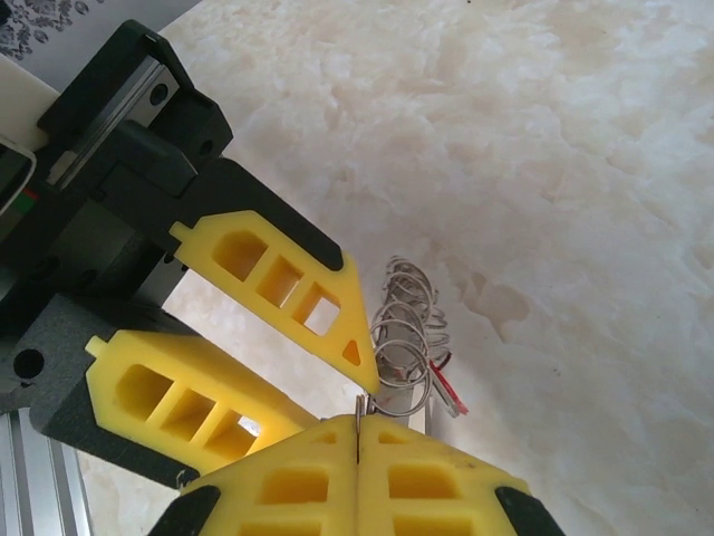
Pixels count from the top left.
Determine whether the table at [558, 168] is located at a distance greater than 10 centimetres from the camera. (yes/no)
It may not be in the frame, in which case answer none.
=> Yes
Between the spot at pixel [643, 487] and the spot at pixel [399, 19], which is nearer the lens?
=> spot at pixel [643, 487]
